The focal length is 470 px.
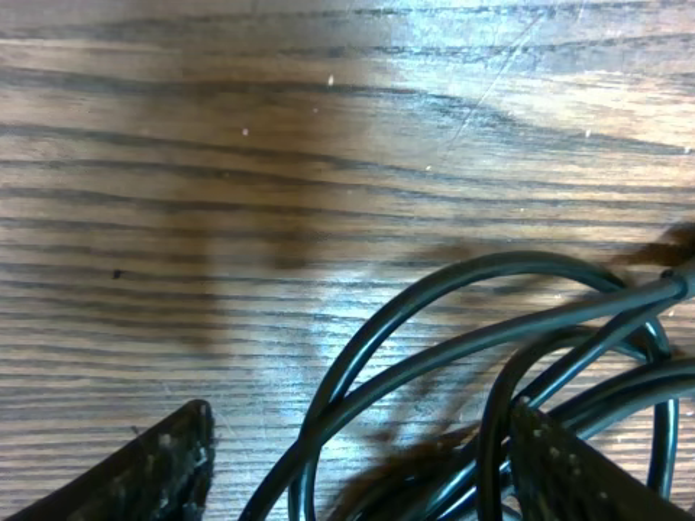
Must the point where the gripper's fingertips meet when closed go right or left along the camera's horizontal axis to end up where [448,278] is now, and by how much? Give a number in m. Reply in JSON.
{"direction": "right", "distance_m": 0.018}

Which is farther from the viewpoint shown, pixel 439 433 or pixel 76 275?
pixel 439 433

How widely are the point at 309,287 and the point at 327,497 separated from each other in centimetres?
6.3

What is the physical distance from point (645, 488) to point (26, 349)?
12.1 cm

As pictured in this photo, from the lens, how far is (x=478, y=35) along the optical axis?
89 millimetres

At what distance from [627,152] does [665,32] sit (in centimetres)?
2.4

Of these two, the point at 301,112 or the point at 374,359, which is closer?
the point at 301,112

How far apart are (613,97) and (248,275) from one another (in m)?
0.086

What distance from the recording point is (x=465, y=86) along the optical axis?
0.092 meters

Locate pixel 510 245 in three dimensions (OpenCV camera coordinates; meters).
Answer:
(0.037, -0.003, 0.105)

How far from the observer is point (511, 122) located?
9.5 cm

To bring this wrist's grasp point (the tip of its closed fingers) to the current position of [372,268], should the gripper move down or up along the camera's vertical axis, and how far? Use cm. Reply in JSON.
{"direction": "up", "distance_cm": 3.2}

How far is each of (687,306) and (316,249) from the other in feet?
0.306

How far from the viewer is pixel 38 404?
11.2 centimetres

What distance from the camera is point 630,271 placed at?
0.358 feet

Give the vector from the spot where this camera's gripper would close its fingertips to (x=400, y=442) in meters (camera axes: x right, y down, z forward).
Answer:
(0.010, 0.014, 0.028)

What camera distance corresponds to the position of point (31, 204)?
9.6 cm

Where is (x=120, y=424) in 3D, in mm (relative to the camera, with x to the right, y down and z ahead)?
(-55, 40, 116)

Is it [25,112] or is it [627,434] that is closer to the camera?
[25,112]

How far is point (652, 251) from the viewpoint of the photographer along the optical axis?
10.7cm

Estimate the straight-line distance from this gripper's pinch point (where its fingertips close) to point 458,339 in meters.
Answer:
0.028

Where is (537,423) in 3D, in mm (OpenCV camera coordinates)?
(34, 29, 83)

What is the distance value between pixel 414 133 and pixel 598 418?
0.258ft

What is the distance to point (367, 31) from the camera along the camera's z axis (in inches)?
3.46

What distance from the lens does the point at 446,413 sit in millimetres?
120
